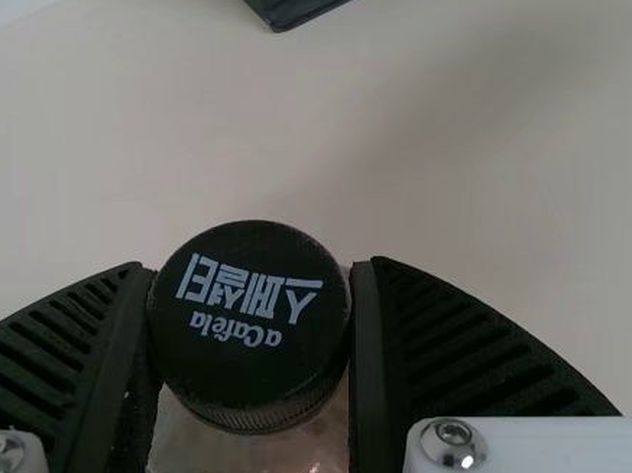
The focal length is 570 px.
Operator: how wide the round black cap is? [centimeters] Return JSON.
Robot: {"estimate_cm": 3.8}
